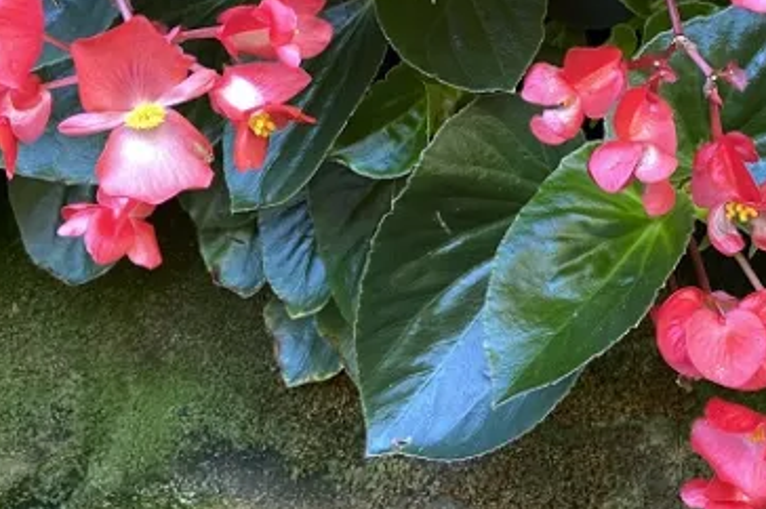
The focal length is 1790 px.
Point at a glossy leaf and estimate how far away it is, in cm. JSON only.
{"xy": [449, 291], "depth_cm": 80.3}
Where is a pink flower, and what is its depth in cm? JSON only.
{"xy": [142, 112], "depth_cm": 64.6}
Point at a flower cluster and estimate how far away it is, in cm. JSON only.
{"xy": [112, 57], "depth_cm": 63.1}
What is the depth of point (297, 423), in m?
0.98
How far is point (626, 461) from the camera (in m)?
0.98
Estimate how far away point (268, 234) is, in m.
0.90
